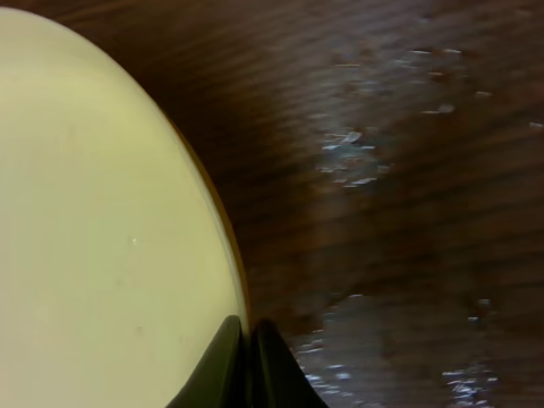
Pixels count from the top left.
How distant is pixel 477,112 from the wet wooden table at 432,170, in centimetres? Approx. 2.5 cm.
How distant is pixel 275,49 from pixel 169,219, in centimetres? Approx. 8.8 cm.
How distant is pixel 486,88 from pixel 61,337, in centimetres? Approx. 17.7 cm.
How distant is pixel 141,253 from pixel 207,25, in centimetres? Approx. 10.4 cm.
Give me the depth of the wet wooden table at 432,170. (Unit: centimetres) Approx. 14.6 cm.
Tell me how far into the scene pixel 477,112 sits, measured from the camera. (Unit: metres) Approx. 0.138 m.
